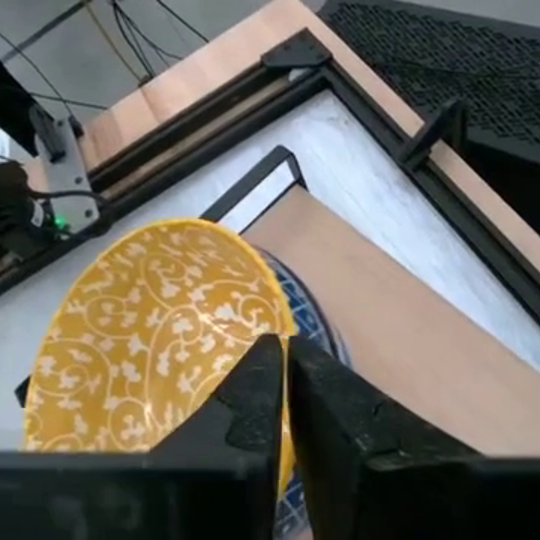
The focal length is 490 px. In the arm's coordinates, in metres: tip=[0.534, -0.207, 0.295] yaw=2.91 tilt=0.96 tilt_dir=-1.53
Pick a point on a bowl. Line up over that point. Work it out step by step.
Bowl: at (165, 312)
Spot straight below the gripper: (396, 498)
Gap right in the picture ≈ -0.063 m
Gap up in the picture ≈ 0.049 m
Picture right, in the arm's axes = (cos(yaw), sin(yaw)) = (cos(2.91), sin(2.91)) = (-0.973, 0.230)
Picture up, in the arm's axes = (-sin(yaw), cos(yaw)) = (-0.230, -0.973)
Move = gap right * picture right + gap up * picture up = -0.063 * (-0.973, 0.230) + 0.049 * (-0.230, -0.973) = (0.050, -0.062) m
Target = tip + move = (0.534, -0.207) + (0.050, -0.062) = (0.584, -0.269) m
Distance to move = sqrt(0.050^2 + (-0.062)^2) = 0.080 m
Already lined up (within 0.02 m)? 0.080 >= 0.02, so no
